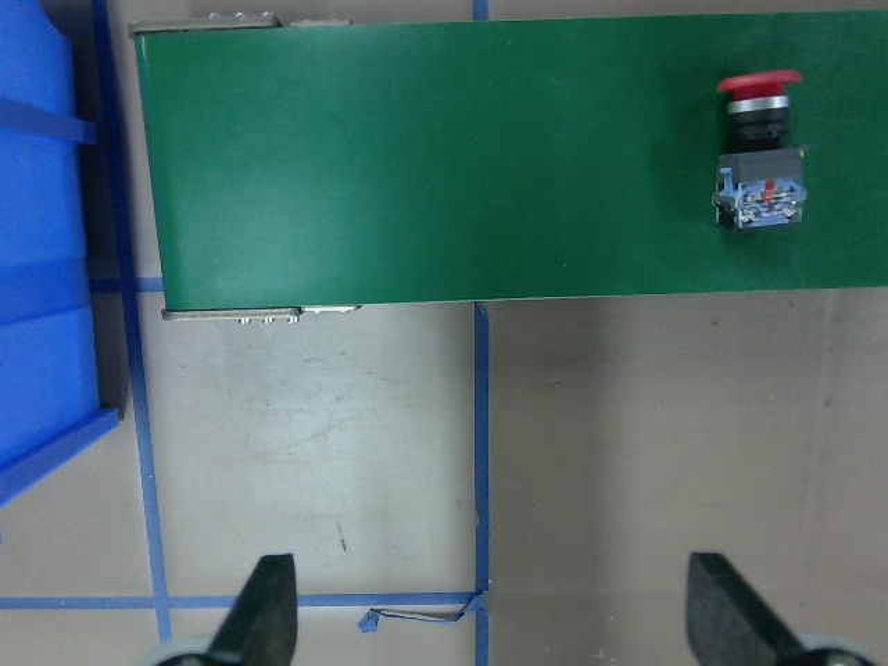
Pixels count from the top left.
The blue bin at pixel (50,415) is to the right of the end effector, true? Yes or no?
No

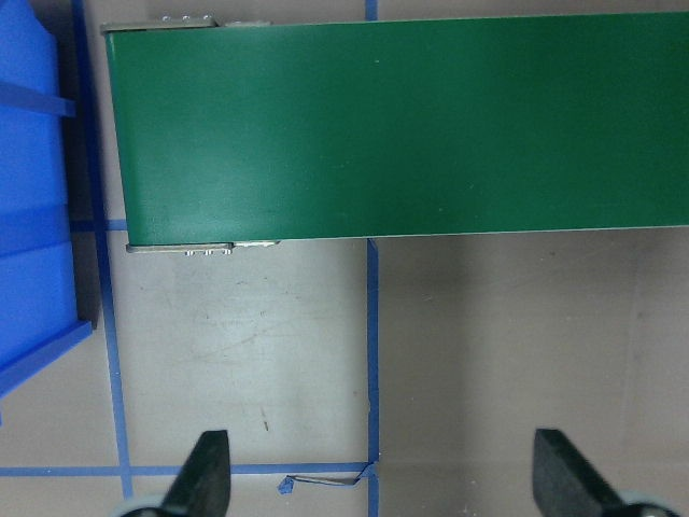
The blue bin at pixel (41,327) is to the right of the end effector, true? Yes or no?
No

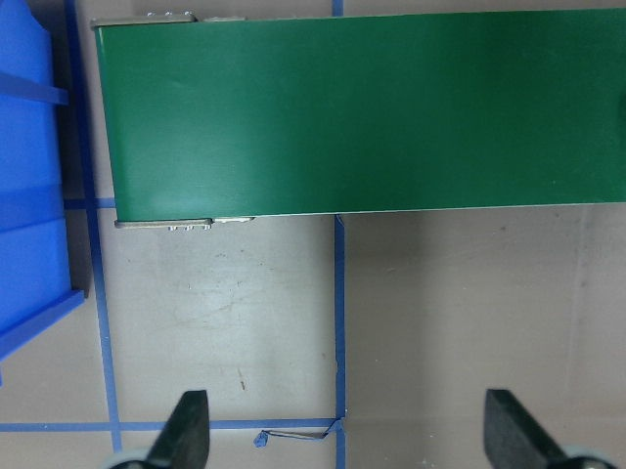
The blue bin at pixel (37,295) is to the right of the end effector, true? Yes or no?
No

